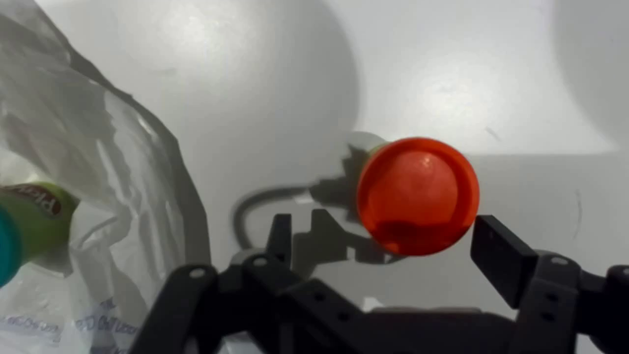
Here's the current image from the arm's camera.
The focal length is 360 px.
Which is closer: the surface at (204, 189), the surface at (144, 181)? Answer in a sentence.
Between the surface at (204, 189) and the surface at (144, 181), the lens is nearest to the surface at (144, 181).

Can you see whether the surface at (348, 320) or the surface at (106, 279) is farther from the camera? Answer in a sentence.
Of the surface at (348, 320) and the surface at (106, 279), the one with the larger depth is the surface at (106, 279).

what is distance between the surface at (204, 189) and the surface at (346, 99)
Give it in millimeters. Answer in a sentence.
As the crow flies, the surface at (204, 189) to the surface at (346, 99) is 95 mm.

Give the depth of the surface at (346, 99) relative to the camera. Give it in millimeters. Answer in a sentence.
Relative to the camera, the surface at (346, 99) sits at a depth of 195 mm.

From this vantage point, how far off is the surface at (324, 214), in millimeters? Tell me briefly.
The camera depth at the surface at (324, 214) is 209 mm.

What is the distance between the camera and the surface at (247, 166), in millimeters? Answer in a sentence.
Looking through the camera, the surface at (247, 166) is about 204 mm away.

Find the real distance, not the image one, between the surface at (324, 214) and the surface at (348, 320). Give it in millimeters. Answer in a sentence.
The estimated distance from the surface at (348, 320) to the surface at (324, 214) is 126 mm.

